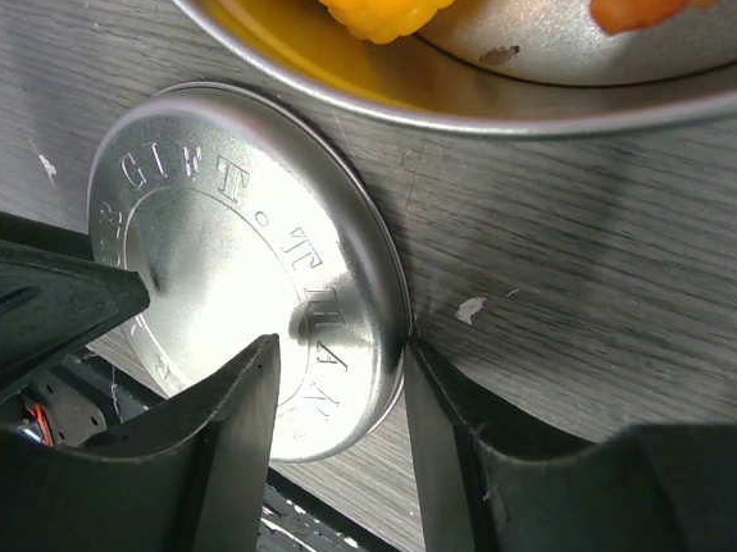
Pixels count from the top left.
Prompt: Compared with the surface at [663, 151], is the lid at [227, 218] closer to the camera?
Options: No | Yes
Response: No

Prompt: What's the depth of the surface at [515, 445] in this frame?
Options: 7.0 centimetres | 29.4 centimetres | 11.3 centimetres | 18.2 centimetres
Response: 7.0 centimetres

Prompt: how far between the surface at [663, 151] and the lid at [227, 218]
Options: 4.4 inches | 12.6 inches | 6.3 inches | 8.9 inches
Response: 4.4 inches

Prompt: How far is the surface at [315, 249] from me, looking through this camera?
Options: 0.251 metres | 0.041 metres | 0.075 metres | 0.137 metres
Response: 0.137 metres

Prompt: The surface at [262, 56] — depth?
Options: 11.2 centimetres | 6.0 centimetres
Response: 6.0 centimetres

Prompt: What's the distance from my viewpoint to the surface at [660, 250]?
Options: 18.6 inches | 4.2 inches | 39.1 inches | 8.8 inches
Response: 4.2 inches

